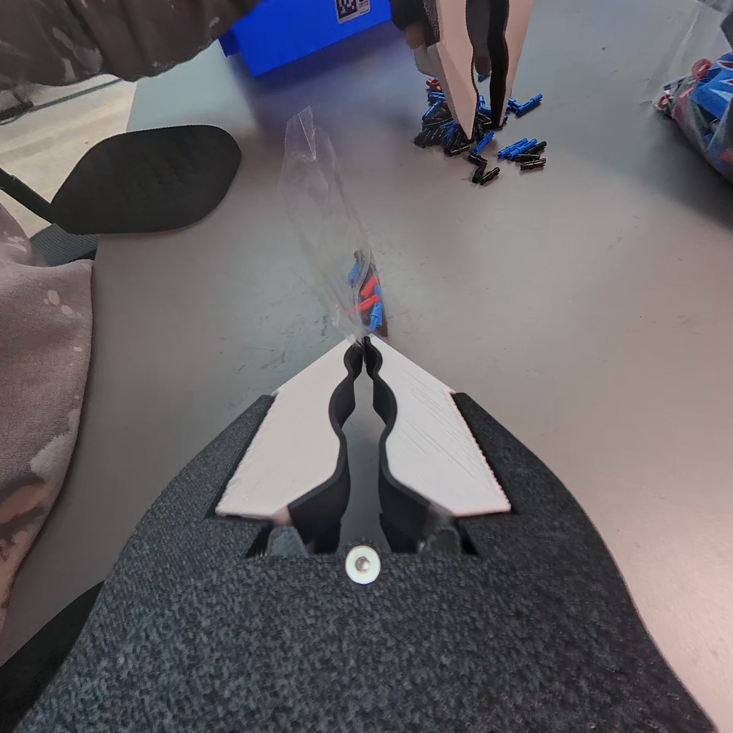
**Identify whichever of the blue bin at pixel (x=301, y=36) and pixel (x=109, y=36) lies farther from the camera.**
I think the blue bin at pixel (x=301, y=36).

**Checking: how far is the blue bin at pixel (x=301, y=36) from pixel (x=354, y=15) (centimetres)? Round it.**
Approximately 7cm.

**Work out how far pixel (x=303, y=141) is from the camera's viewpoint. (in centimetres) Round it.**
Close to 27cm.

**depth of pixel (x=342, y=138)
(in centimetres) Round it.**
About 28cm.

**I want the one farther from the camera, pixel (x=548, y=133) or pixel (x=594, y=228).**
Pixel (x=548, y=133) is further.

